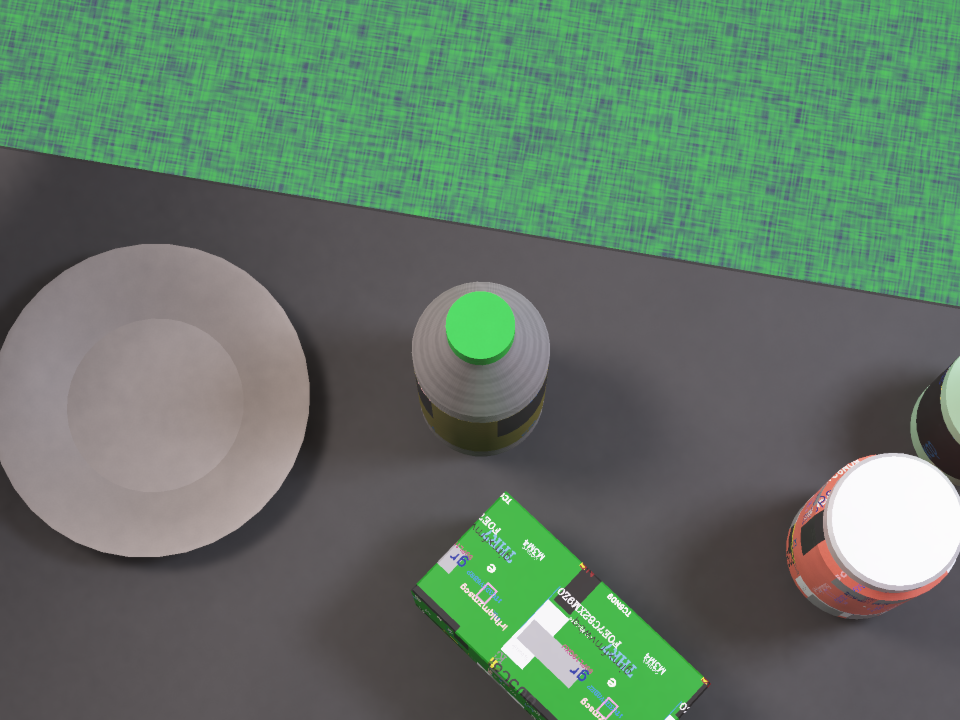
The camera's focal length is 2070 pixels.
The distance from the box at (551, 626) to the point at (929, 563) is 17 cm.
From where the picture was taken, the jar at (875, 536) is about 91 cm away.
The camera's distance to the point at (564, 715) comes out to 93 cm.
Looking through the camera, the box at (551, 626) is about 94 cm away.
